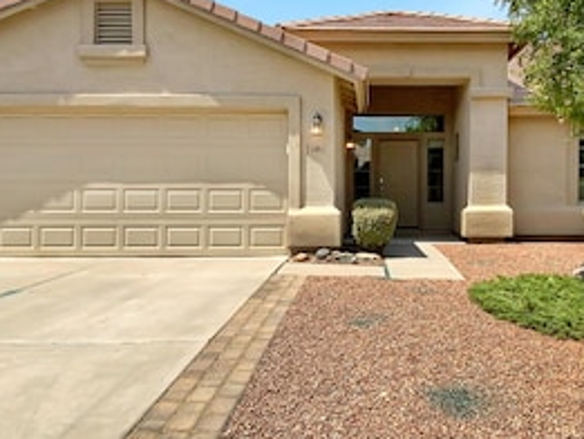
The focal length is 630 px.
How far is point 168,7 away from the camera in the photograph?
429 inches

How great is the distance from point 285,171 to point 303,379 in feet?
21.5

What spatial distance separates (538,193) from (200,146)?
7600mm

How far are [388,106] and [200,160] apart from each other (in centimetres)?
661

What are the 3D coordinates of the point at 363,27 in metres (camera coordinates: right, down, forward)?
(1.58, -4.00, 13.17)

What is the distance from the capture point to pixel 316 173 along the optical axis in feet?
34.9

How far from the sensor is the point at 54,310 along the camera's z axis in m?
7.23

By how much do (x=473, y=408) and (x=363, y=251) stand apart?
7023 mm

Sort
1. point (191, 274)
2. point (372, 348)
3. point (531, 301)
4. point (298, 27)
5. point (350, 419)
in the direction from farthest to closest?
point (298, 27), point (191, 274), point (531, 301), point (372, 348), point (350, 419)

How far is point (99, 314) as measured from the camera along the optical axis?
6982mm

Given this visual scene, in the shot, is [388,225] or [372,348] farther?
[388,225]

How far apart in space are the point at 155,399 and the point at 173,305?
2.99 meters

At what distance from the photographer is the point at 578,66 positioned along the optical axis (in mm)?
7121

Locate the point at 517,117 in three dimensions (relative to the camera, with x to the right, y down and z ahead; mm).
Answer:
(5136, -2289, 13677)

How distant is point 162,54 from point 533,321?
761cm

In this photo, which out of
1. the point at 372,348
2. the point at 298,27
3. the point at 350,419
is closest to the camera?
the point at 350,419

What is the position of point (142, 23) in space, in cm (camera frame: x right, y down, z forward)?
(-238, -323, 1090)

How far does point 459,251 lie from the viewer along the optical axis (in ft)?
38.8

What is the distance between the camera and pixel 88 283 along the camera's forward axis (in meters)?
8.82

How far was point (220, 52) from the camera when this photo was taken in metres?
10.8

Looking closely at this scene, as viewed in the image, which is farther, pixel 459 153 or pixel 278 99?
pixel 459 153

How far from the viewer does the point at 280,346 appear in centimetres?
558

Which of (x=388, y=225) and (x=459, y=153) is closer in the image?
(x=388, y=225)
